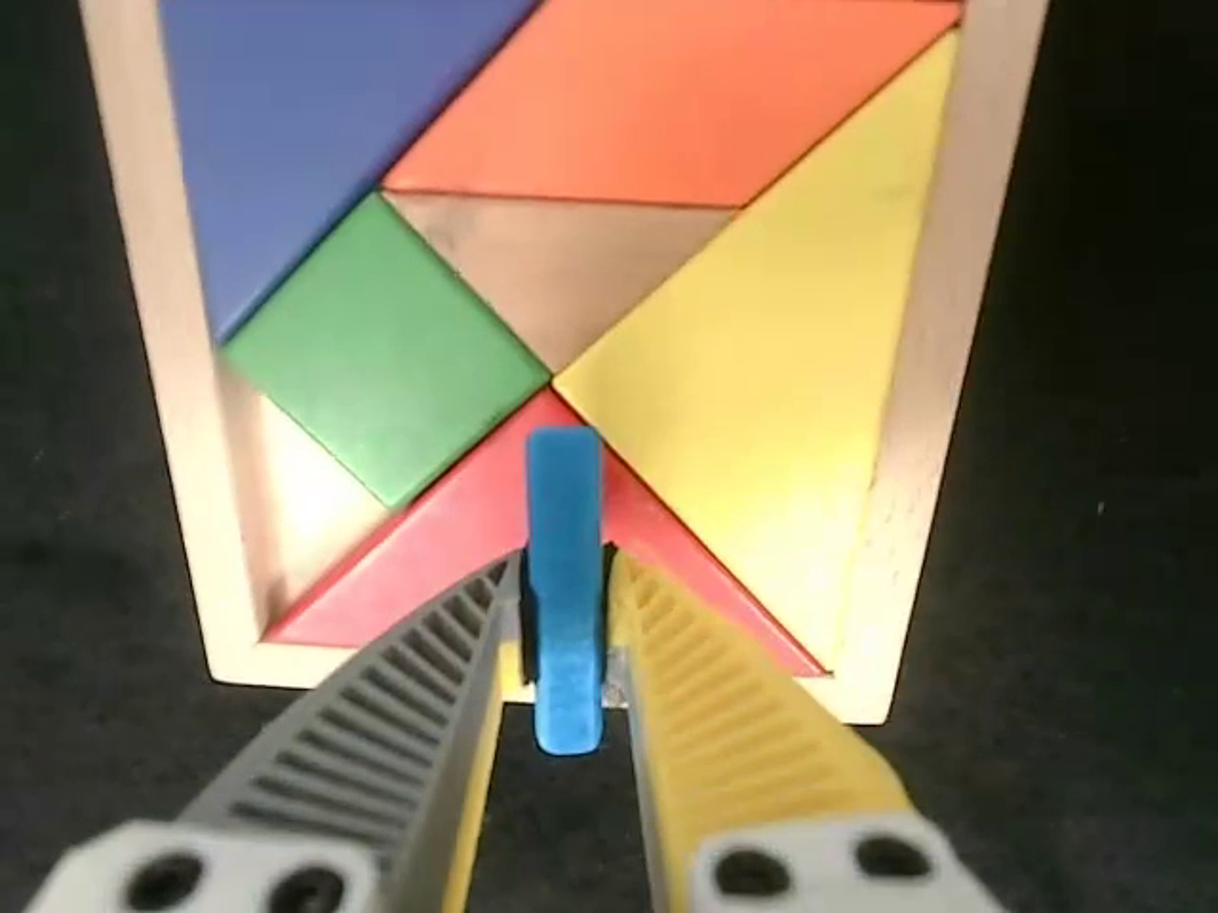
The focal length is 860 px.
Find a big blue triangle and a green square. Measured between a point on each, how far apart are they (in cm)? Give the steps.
Big blue triangle: at (288, 135), depth: about 12.0 cm
Green square: at (381, 354), depth: about 13.4 cm
Offset in the image plane: about 3.0 cm
Depth offset = 13.4 - 12.0 = 1.4 cm
Total distance = sqrt(offset in the image plane^2 + depth offset^2) = sqrt(3.0^2 + 1.4^2) = 3.3 cm
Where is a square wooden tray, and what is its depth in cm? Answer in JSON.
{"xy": [914, 436], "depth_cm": 13.3}
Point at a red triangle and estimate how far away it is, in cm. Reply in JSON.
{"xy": [429, 554], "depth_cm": 14.8}
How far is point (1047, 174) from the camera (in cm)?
11.8
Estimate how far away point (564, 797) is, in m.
0.170
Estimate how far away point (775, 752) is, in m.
0.088
